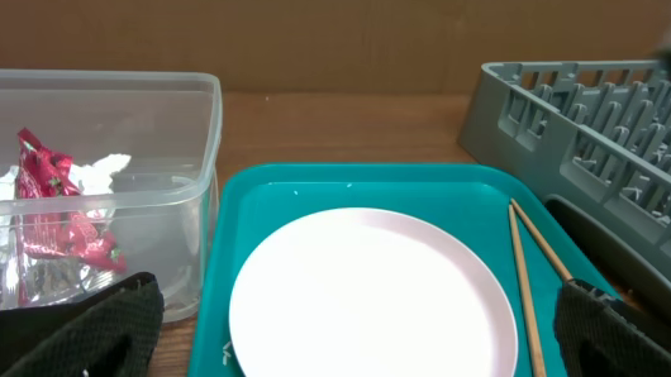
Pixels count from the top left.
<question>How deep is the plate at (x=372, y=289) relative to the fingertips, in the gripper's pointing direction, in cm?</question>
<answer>Around 15.4 cm.</answer>
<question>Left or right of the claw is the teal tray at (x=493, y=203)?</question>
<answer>Right.</answer>
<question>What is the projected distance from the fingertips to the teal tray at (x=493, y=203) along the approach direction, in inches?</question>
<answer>Around 11.1 in.</answer>
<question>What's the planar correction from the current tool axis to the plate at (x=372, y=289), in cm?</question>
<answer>Right: 0.9 cm, then down: 15.1 cm.</answer>
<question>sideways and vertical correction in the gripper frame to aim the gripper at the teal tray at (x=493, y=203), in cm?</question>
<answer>Right: 13.4 cm, then down: 16.0 cm.</answer>
